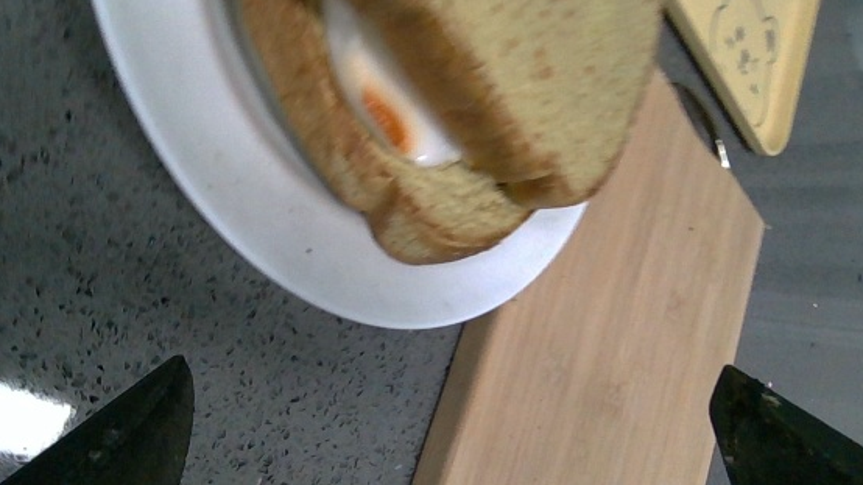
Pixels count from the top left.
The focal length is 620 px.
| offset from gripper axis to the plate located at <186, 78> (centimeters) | 5.6 to the left, 3.5 up |
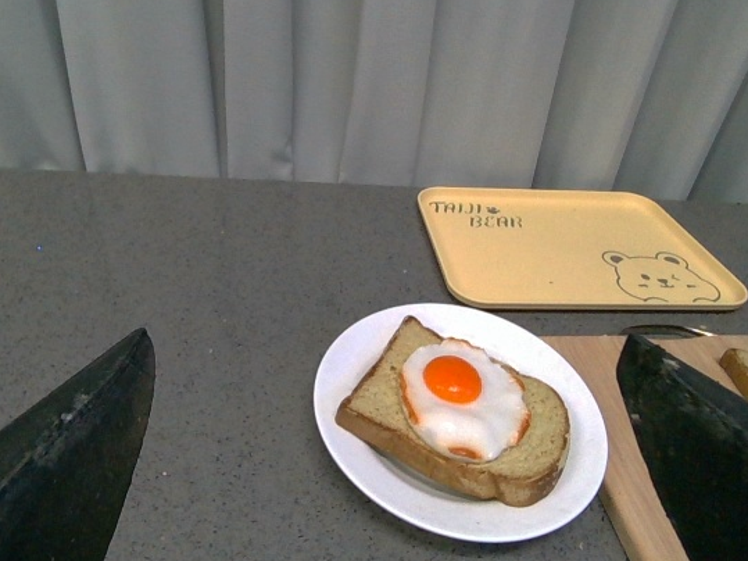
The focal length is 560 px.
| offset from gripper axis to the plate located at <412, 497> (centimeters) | 4.0 to the right, 23.1 down |
